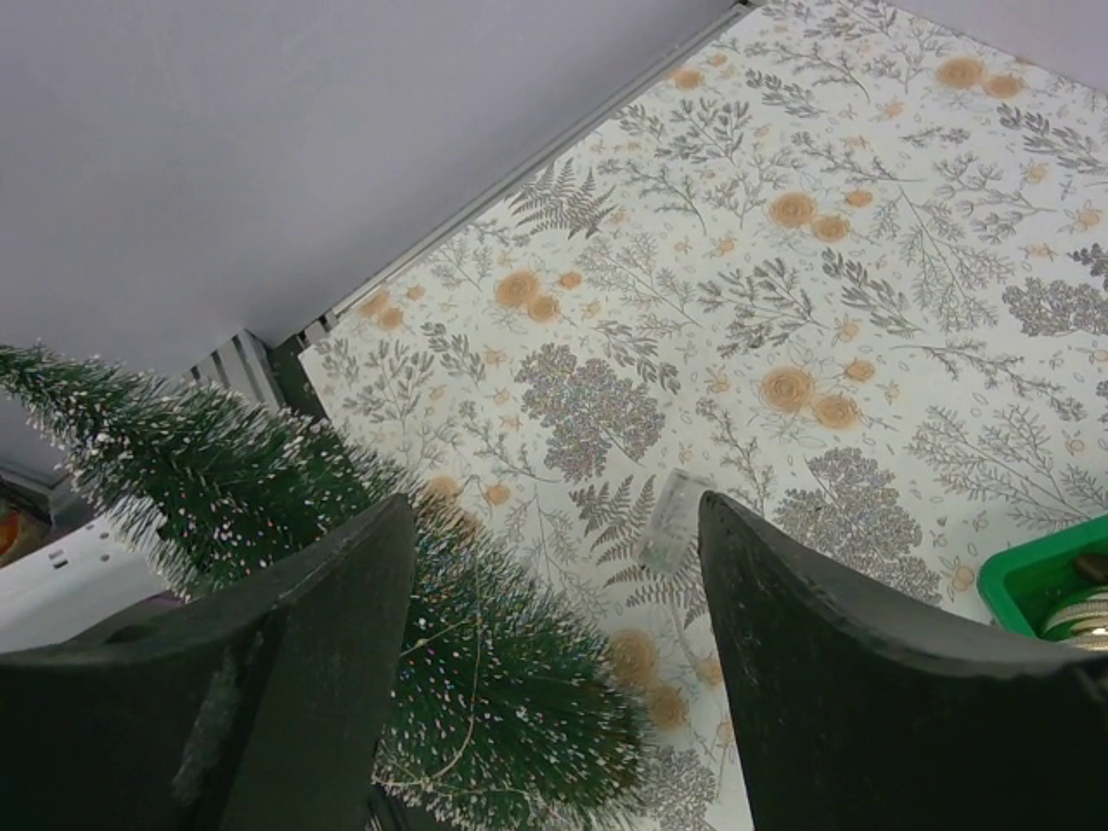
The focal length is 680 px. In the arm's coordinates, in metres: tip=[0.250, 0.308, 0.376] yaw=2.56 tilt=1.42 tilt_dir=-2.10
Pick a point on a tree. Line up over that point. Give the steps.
Tree: pixel (148, 442)
Where the gripper would land: (735, 717)
Gap right in the image ≈ -0.142 m
Gap up in the image ≈ 0.048 m
Image right, in the arm's axes = (cos(yaw), sin(yaw)) = (cos(2.56), sin(2.56)) = (-0.836, 0.549)
Image up, in the arm's axes = (-sin(yaw), cos(yaw)) = (-0.549, -0.836)
Move = gap right × image right + gap up × image up = -0.142 × (-0.836, 0.549) + 0.048 × (-0.549, -0.836) = (0.092, -0.118) m
New position = tip + move = (0.250, 0.308) + (0.092, -0.118) = (0.342, 0.190) m
Distance to move = √(0.092² + (-0.118)²) = 0.150 m
Already lined up (within 0.02 m)? 0.150 ≥ 0.02, so no
